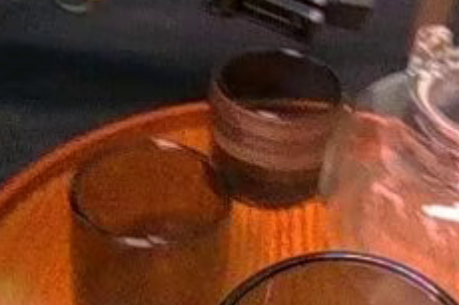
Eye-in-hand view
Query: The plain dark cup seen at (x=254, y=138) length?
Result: 0.087 m.
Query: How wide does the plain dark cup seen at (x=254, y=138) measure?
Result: 0.061 m.
